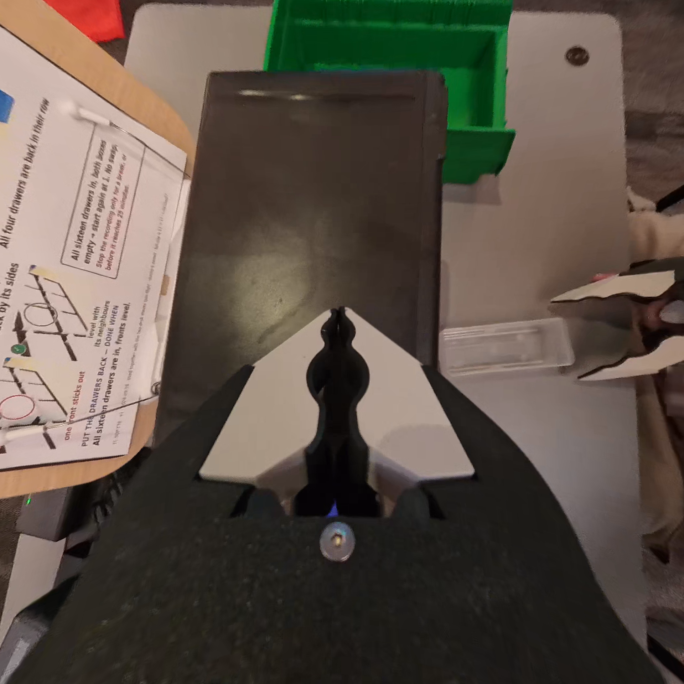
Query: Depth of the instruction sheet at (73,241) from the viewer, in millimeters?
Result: Looks like 215mm.
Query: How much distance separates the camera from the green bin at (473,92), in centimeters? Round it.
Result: 42cm, roughly.
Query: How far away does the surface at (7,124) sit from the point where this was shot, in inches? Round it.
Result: I'd estimate 7in.
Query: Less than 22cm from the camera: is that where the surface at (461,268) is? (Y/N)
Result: N
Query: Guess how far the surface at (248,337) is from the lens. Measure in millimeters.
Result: Estimated at 168mm.
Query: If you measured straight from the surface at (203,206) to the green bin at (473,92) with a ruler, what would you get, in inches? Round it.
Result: That's roughly 18in.
